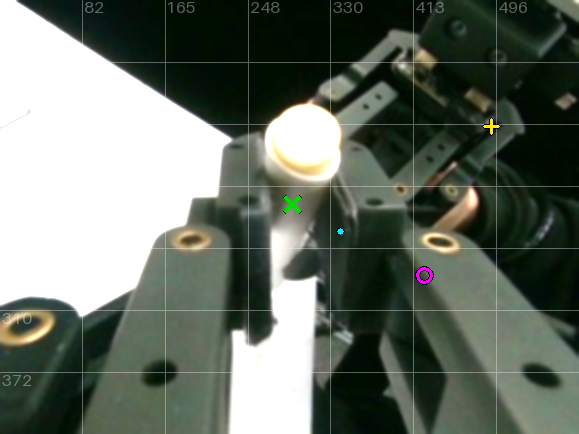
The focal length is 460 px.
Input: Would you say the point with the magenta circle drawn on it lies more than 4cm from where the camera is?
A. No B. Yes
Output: B
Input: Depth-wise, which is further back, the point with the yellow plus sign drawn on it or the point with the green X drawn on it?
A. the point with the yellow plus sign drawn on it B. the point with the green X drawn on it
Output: A
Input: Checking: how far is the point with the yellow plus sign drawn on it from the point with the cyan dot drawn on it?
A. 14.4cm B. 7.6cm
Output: A
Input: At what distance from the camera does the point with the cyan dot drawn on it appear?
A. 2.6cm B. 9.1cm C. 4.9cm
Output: B
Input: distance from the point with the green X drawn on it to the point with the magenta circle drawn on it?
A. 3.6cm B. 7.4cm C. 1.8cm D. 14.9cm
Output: A
